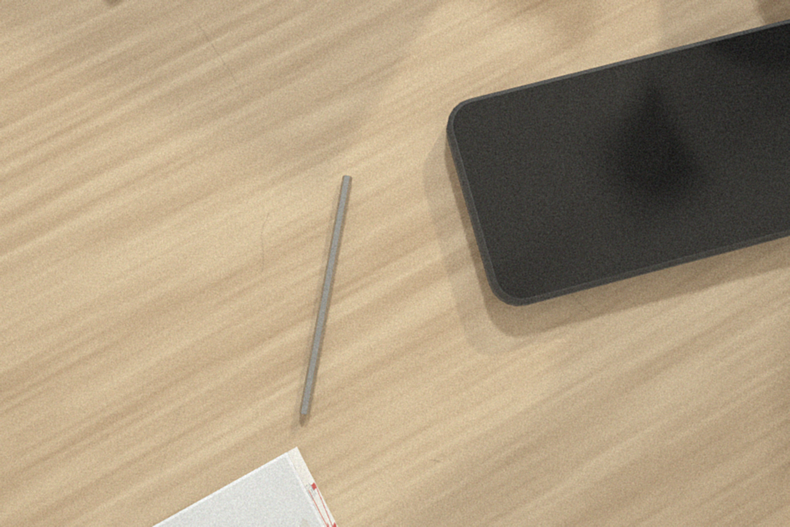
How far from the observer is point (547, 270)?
0.861ft

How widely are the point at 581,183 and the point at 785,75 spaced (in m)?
0.084

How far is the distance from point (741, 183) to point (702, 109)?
2.9cm

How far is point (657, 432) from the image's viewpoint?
262 millimetres

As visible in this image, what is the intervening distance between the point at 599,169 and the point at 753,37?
0.246ft

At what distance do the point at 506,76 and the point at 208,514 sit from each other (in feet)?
0.588

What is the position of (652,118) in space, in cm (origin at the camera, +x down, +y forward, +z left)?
(-5.1, 27.2, -9.0)

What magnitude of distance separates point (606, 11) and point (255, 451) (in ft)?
0.661

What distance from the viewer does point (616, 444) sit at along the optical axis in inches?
10.27

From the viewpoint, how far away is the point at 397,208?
10.79 inches

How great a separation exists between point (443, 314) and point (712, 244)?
0.094m

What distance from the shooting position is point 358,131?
27.9 centimetres

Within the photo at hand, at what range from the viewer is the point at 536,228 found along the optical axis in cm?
26.5

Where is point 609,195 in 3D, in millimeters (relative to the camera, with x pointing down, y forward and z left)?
(-23, 267, -74)

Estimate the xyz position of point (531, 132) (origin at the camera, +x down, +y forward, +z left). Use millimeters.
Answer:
(-46, 271, -47)

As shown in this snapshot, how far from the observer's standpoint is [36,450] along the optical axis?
25.9 centimetres

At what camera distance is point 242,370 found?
26.4 cm

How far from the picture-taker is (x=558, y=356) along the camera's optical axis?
0.266m
